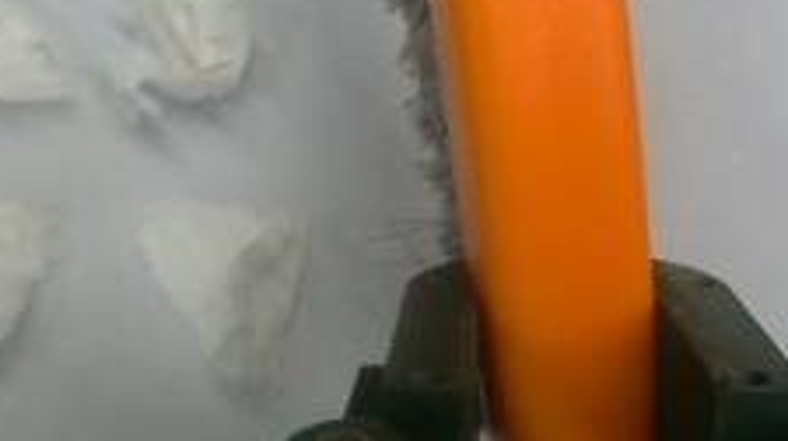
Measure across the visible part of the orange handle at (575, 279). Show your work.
Real span ≈ 2.0 cm
Opposite edges: (481, 293), (648, 270)
Span in pixels = √((648 − 481)² + (293 − 270)²) = 169 px
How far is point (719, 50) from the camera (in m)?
0.205
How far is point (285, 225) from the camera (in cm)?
17.7
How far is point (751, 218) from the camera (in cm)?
19.8
